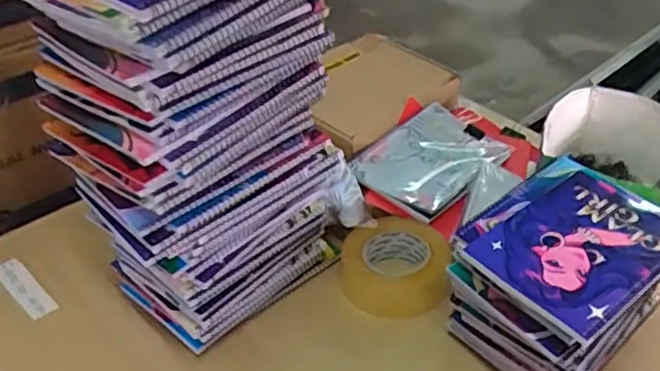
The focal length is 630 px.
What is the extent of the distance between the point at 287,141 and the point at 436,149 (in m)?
0.375

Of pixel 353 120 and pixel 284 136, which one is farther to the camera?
pixel 353 120

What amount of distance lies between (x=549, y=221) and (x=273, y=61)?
0.324 metres

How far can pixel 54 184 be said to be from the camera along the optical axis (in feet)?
3.608

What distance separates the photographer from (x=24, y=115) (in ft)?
3.358

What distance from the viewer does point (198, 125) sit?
1.847 feet

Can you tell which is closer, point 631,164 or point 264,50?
point 264,50

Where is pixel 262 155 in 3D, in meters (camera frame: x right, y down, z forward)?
(-0.069, -0.030, 0.671)

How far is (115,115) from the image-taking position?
0.563m

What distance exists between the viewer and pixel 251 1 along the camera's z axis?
555 millimetres

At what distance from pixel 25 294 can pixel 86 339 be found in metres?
0.099

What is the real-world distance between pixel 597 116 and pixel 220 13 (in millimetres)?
677

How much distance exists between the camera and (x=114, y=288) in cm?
81.7

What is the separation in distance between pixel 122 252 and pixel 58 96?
0.816ft

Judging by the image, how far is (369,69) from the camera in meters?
1.178

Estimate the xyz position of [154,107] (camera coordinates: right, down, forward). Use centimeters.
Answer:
(-14.0, -6.2, 53.2)

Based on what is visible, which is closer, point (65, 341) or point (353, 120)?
point (65, 341)

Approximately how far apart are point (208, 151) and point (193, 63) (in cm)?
8.6

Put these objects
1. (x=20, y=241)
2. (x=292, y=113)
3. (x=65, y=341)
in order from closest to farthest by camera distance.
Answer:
(x=292, y=113) < (x=65, y=341) < (x=20, y=241)

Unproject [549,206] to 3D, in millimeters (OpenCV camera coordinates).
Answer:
(239, 22, 673)

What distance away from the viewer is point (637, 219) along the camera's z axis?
2.117 feet

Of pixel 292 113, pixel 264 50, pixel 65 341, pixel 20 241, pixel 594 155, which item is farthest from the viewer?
pixel 594 155

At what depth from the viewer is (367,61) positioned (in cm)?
118.6
